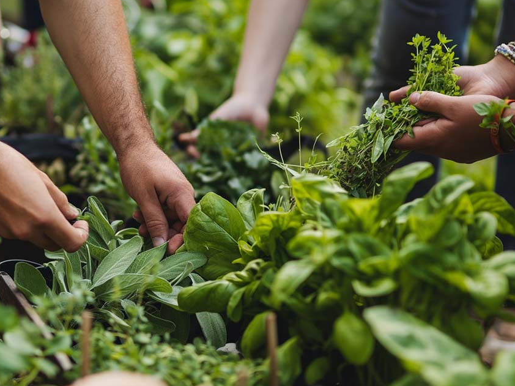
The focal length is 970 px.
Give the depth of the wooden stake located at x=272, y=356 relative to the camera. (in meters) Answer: That's 0.894 m.
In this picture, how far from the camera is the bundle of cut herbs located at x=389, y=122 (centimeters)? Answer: I'd estimate 113.6 cm.
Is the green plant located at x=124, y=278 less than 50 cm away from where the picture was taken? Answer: no
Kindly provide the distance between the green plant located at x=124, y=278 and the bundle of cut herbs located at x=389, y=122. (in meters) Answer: It comes to 0.362 m.
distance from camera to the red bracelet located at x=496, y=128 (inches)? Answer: Its depth is about 42.9 in.
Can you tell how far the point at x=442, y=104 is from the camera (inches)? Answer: I'd say 43.9 in.
